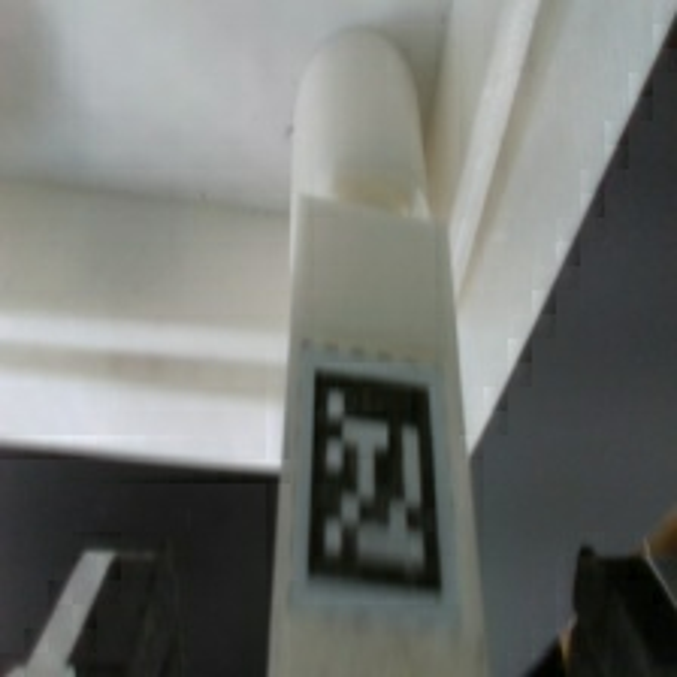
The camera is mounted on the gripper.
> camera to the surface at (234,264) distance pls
I'd say 13.4 cm.
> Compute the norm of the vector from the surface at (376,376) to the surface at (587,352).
Somewhere around 12.9 cm.
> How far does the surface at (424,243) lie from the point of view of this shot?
Depth: 9.4 cm.
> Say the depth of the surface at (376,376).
I'd estimate 8.2 cm.
